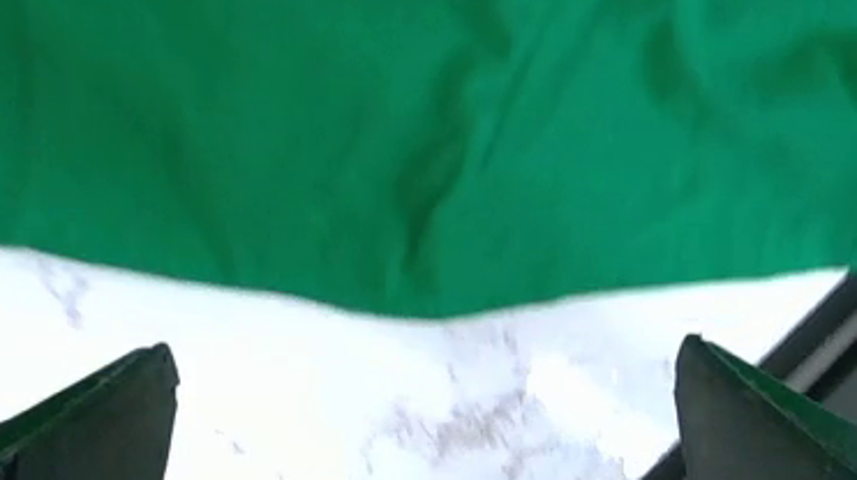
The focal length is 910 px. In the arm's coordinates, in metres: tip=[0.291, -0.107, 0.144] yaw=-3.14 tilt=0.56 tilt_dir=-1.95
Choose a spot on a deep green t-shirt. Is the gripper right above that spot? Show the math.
Deep green t-shirt: at (421, 3)
Spot straight below the gripper: (327, 163)
Gap right in the picture ≈ 0.028 m
Gap up in the picture ≈ 0.044 m
Picture right, in the arm's axes = (cos(yaw), sin(yaw)) = (cos(-3.14), sin(-3.14)) = (-1.000, -0.002)
Picture up, in the arm's axes = (-sin(yaw), cos(yaw)) = (0.002, -1.000)
Move = gap right × picture right + gap up × picture up = 0.028 × (-1.000, -0.002) + 0.044 × (0.002, -1.000) = (-0.028, -0.044) m
Target = tip + move = (0.291, -0.107) + (-0.028, -0.044) = (0.263, -0.151) m
Length of the move = √((-0.028)² + (-0.044)²) = 0.052 m
Lined up (within 0.02 m)? 0.052 ≥ 0.02, so no
